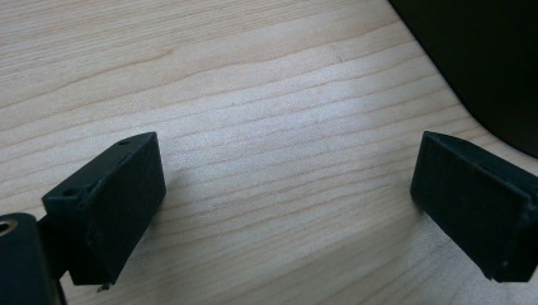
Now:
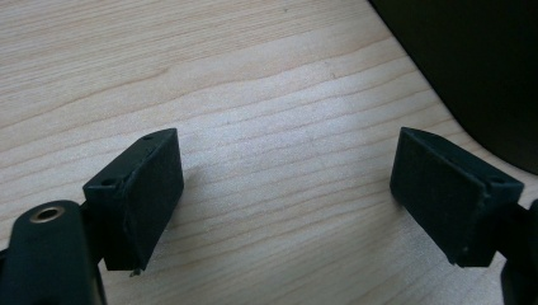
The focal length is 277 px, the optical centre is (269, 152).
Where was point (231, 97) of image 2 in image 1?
[236, 79]
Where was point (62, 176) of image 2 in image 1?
[67, 154]
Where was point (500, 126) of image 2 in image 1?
[509, 110]
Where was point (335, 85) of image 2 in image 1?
[341, 69]
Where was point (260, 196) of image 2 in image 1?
[264, 177]
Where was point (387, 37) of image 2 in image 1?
[395, 21]
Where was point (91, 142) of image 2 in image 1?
[96, 122]
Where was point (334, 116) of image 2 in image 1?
[339, 99]
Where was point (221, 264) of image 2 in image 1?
[224, 243]
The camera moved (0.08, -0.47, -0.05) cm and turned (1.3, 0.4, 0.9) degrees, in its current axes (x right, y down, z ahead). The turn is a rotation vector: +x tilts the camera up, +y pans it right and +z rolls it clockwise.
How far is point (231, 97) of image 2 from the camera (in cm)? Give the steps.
Same point in image 1: (236, 79)
Lens distortion: small
With the camera's turn undone = (236, 79) rotated by (-1.3, -0.4, -0.9) degrees = (233, 86)
Shift in y = 86 − 97 = -11 px
Pixels from centre = 86 − 152 = -66 px
Depth = (focal length × move down − pixels from centre × move ahead) ÷ shift = (277 × (-0.47) − (-66) × (-0.05)) ÷ (-11) = (-130.19 − 3.3) ÷ (-11) = -133.49 ÷ (-11) = 12.1 cm
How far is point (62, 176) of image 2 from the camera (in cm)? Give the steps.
Same point in image 1: (67, 154)
Lens distortion: small
With the camera's turn undone = (67, 154) rotated by (-1.3, -0.4, -0.9) degrees = (64, 164)
Shift in y = 164 − 176 = -12 px
Pixels from centre = 164 − 152 = 12 px
Depth = (focal length × move down − pixels from centre × move ahead) ÷ shift = (277 × (-0.47) − 12 × (-0.05)) ÷ (-12) = (-130.19 − (-0.6)) ÷ (-12) = -129.59 ÷ (-12) = 10.8 cm
